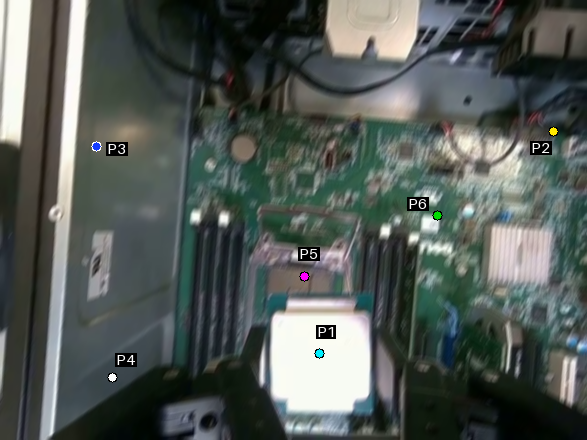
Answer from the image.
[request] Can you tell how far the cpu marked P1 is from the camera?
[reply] ~0.13 m
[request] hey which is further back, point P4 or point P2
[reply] point P2
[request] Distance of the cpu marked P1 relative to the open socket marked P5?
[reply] ~0.13 m
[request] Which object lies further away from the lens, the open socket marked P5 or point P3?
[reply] the open socket marked P5
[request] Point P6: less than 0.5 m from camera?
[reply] yes
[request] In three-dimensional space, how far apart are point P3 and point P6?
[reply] ~0.23 m
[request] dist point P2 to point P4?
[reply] ~0.34 m
